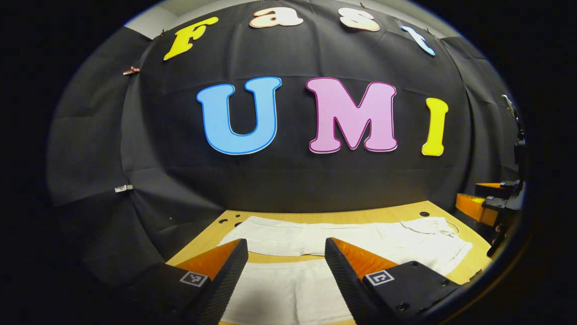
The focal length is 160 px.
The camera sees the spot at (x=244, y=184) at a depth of 64.0 cm.
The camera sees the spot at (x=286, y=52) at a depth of 46.7 cm.
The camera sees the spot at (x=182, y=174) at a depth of 64.0 cm.
